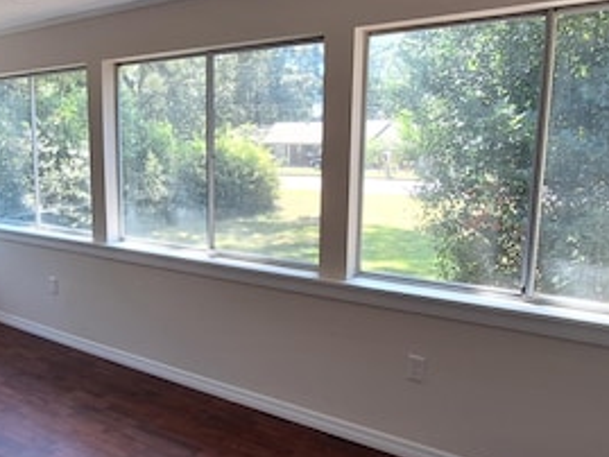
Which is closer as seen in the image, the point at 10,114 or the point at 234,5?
the point at 234,5

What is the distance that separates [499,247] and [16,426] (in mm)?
2573

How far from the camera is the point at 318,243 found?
3.08m

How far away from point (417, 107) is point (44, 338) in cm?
317

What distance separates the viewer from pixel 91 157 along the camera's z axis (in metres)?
3.69

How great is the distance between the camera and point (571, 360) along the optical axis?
100 inches

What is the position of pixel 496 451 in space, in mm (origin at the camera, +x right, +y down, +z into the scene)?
(784, 977, 2718)

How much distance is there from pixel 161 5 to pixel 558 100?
2.11m

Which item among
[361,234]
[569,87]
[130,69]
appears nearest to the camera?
[569,87]

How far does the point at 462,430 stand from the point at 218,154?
1903 mm

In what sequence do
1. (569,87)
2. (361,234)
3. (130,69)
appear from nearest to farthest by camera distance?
(569,87)
(361,234)
(130,69)

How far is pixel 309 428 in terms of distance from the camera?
3.10 meters

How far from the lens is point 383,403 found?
2.93 metres

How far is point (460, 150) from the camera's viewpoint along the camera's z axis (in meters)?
2.75

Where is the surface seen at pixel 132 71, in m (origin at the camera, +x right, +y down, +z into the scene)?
(-1.16, -1.04, 3.58)

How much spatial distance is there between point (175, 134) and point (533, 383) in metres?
2.30

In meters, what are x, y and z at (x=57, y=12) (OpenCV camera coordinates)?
(-1.65, -1.43, 3.49)

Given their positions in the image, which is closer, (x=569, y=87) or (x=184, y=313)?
(x=569, y=87)

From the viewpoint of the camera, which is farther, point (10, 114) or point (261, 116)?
point (10, 114)

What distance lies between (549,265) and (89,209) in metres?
2.85

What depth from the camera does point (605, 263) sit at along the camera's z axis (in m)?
2.58

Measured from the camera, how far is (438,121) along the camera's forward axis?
9.13 feet

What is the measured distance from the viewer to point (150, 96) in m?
3.53
